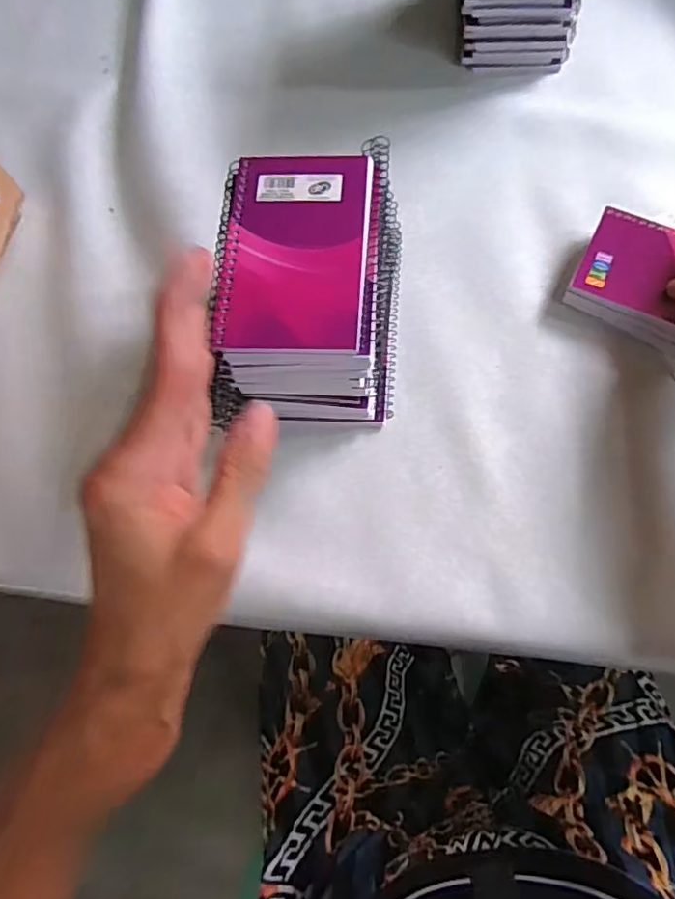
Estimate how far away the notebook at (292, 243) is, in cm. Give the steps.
Opposite edges: (293, 157), (293, 353)
True span ≈ 11.2 cm
Span in pixels = 353 − 157 = 196 px
Focal length ≈ 570 px
Distance = focal length × true span / span in pixels = 570 × 11.2 / 196 = 32.6 cm
